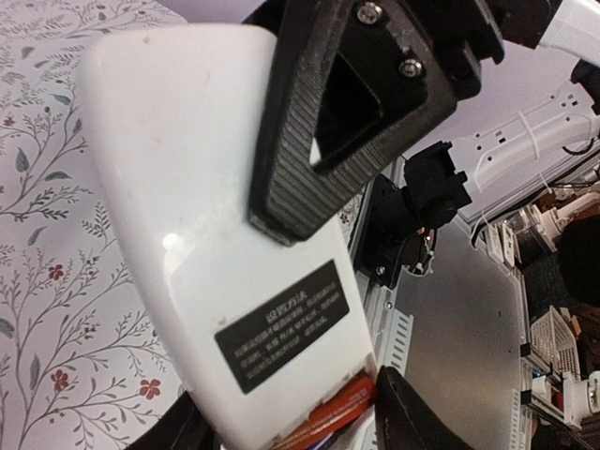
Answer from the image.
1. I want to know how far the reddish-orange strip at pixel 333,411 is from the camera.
roughly 8 cm
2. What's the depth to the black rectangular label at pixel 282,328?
roughly 7 cm
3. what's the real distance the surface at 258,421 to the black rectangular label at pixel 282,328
roughly 2 cm
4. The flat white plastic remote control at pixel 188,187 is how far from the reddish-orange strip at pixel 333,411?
roughly 7 cm
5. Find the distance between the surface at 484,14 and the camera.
roughly 8 cm
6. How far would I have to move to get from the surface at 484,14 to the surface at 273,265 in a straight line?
roughly 10 cm
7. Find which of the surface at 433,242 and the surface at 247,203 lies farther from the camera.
the surface at 433,242
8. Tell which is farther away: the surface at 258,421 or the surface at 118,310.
the surface at 118,310
